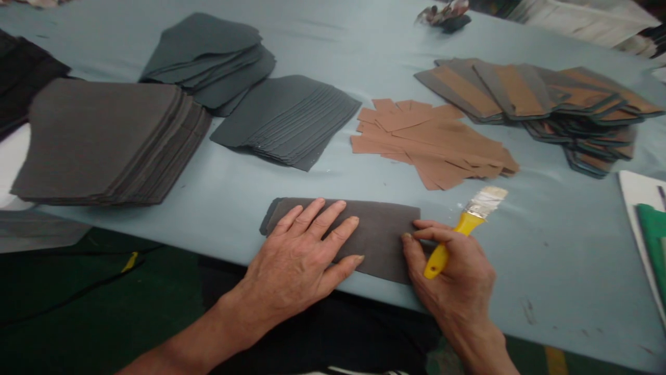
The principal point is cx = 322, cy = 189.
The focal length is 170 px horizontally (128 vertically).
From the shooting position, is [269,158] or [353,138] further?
[353,138]

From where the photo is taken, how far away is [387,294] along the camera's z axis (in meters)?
0.204

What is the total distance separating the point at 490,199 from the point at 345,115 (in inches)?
10.97

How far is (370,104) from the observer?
34.1 centimetres

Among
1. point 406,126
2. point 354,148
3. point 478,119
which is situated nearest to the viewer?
point 354,148

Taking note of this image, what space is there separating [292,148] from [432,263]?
0.880 ft

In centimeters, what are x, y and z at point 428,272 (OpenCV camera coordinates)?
(11.9, 12.3, 18.5)

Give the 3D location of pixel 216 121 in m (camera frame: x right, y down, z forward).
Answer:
(-0.180, -0.154, 0.281)

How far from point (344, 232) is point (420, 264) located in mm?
100

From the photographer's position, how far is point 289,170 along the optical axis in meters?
0.253

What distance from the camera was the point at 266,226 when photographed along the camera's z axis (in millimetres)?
219

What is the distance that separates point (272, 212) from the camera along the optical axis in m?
0.229

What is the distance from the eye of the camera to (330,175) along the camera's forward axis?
0.261 m

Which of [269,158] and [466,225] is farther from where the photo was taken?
[269,158]

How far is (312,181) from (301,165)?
0.037 m

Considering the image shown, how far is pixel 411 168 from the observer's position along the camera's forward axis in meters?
0.289

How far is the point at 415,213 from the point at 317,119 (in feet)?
0.843

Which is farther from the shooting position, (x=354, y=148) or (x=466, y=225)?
(x=354, y=148)

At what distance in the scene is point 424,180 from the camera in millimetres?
281

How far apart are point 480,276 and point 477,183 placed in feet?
0.701

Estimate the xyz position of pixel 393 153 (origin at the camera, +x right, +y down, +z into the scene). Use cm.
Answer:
(12.6, -8.6, 29.4)

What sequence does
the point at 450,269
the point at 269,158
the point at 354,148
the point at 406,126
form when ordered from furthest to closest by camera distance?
1. the point at 406,126
2. the point at 354,148
3. the point at 269,158
4. the point at 450,269

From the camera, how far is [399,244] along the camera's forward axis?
0.751ft
